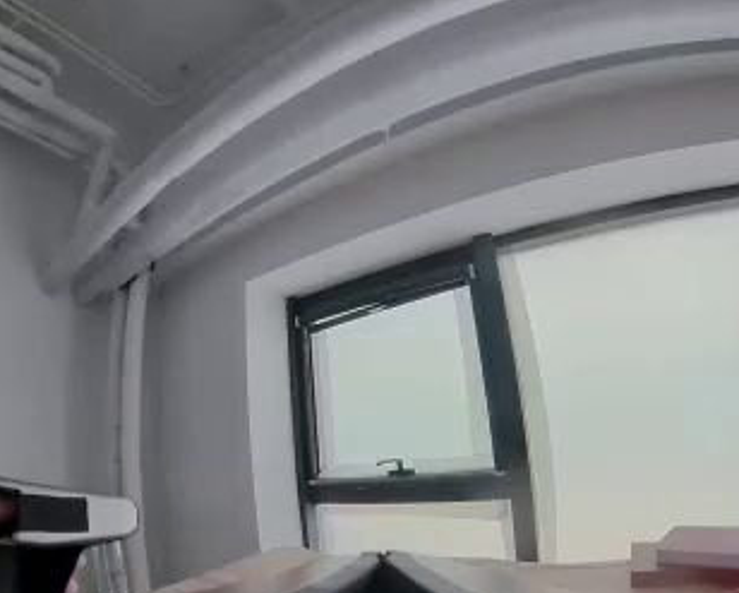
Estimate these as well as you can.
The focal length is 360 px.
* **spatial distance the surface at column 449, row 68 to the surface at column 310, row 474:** 1.55 m
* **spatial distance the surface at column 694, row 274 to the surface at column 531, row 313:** 0.61 m
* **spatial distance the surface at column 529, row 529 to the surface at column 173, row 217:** 1.73 m
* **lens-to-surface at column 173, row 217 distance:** 1.37 m
